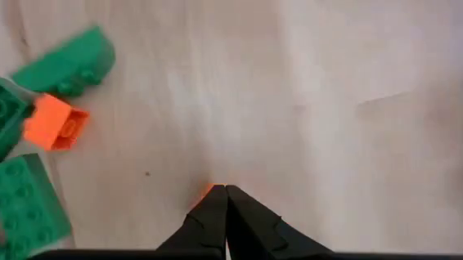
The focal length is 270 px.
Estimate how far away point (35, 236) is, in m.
0.170
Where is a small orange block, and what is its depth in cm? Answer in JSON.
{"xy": [55, 123], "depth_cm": 15.4}
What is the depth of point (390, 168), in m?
0.190
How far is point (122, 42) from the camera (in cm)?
18.4
